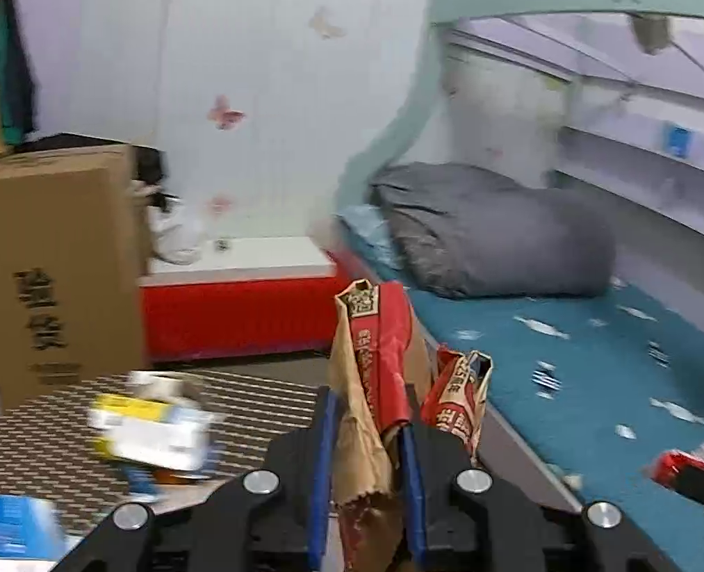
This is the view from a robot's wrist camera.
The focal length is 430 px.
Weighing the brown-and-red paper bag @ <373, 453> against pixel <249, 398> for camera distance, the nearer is the brown-and-red paper bag @ <373, 453>.
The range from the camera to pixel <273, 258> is 151.8 centimeters.
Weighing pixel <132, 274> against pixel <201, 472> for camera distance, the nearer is pixel <201, 472>.
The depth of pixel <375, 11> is 143.0 centimeters.
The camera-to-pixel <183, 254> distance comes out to 138.8 centimeters.
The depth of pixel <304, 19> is 136.9 centimeters.
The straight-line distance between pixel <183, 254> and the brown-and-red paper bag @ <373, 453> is 142.7 centimeters.
